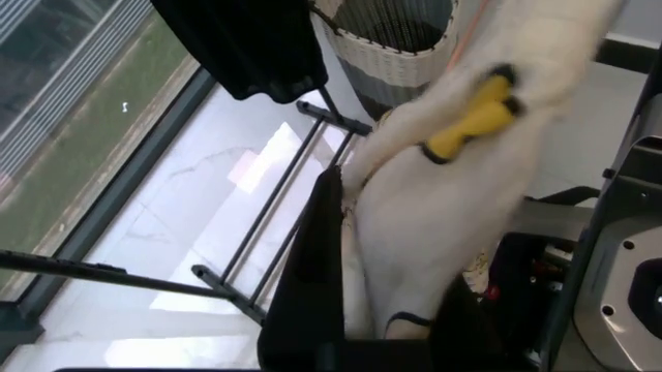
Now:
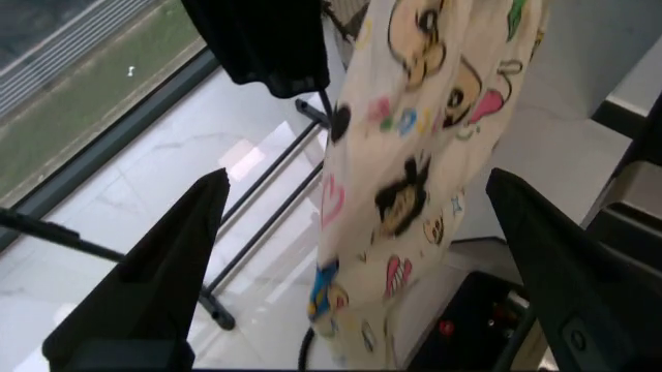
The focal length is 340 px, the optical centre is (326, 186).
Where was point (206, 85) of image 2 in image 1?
[205, 106]
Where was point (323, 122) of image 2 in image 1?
[327, 118]
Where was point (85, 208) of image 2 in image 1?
[118, 245]
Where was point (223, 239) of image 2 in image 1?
[255, 250]
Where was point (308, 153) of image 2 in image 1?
[317, 151]
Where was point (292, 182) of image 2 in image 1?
[309, 181]
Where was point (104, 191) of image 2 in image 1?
[132, 227]
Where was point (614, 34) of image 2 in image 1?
out of view
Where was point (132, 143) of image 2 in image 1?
[147, 175]
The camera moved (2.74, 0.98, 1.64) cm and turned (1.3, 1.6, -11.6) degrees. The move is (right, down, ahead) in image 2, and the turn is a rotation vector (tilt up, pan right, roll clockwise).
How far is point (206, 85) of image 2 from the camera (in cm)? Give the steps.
Same point in image 1: (205, 106)
Lens distortion: small
Corrected for the turn = (205, 106) rotated by (-1.3, -1.6, 11.6) degrees = (213, 90)
Parallax in x = 213 − 206 = 7 px, too small to triangulate
Depth by eye ≈ 150.5 cm
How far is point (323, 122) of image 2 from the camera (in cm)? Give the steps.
Same point in image 1: (327, 118)
Lens distortion: small
Corrected for the turn = (327, 118) rotated by (-1.3, -1.6, 11.6) degrees = (330, 127)
Parallax in x = 330 − 323 = 7 px, too small to triangulate
Depth by eye ≈ 128.8 cm
